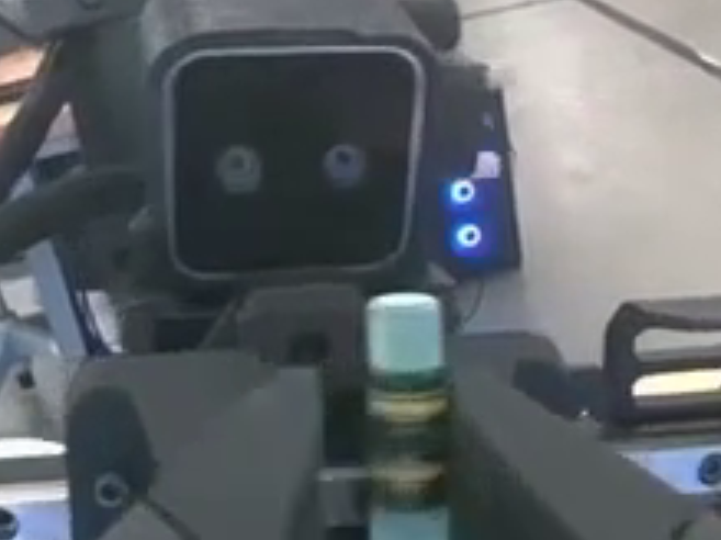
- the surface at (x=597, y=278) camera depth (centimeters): 261
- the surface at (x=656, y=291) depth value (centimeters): 250
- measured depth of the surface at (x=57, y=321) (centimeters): 186
